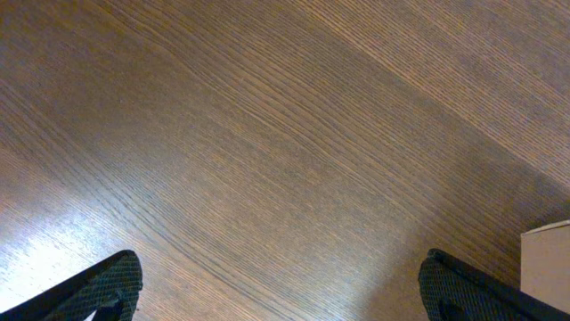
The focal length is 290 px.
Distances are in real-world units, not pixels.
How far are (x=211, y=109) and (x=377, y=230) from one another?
204 millimetres

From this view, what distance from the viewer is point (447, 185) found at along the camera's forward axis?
0.914 feet

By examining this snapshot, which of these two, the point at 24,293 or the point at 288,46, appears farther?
the point at 24,293

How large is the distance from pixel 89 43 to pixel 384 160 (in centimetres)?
31.7

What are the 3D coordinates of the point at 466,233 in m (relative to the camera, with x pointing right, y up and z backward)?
(0.177, -0.070, -0.282)

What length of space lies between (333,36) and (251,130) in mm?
119

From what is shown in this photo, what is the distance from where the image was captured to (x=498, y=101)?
268mm

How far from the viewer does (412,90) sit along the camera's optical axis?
27.2 cm

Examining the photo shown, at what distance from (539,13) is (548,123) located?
0.10 metres

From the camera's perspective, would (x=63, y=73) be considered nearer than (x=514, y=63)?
No

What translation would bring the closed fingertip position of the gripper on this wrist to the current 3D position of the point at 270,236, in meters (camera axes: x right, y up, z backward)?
(-0.016, -0.043, -0.200)

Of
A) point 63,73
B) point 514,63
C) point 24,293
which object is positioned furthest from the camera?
point 24,293

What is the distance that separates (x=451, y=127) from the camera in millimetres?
273

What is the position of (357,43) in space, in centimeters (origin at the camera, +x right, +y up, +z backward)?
(6.7, 11.1, -27.1)

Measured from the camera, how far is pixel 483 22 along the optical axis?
0.26 metres

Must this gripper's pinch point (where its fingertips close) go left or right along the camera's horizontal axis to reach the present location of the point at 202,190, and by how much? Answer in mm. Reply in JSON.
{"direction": "left", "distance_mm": 85}

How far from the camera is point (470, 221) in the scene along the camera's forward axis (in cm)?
28.1

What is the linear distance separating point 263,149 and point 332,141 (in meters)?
0.07

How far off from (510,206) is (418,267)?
0.349 feet

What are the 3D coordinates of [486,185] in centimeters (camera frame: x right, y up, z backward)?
(19.3, -2.4, -27.6)

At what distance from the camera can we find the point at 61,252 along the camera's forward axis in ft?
1.03

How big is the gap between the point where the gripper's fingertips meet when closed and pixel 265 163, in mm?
197

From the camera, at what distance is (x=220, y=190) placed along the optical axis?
294 millimetres

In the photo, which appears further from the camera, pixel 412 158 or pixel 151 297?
pixel 151 297

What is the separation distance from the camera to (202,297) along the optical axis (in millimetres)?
307

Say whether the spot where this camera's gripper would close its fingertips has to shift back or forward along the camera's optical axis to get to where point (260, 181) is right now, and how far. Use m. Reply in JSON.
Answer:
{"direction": "forward", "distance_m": 0.196}

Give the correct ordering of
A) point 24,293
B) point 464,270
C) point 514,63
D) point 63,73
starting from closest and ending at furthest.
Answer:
point 464,270 → point 514,63 → point 63,73 → point 24,293
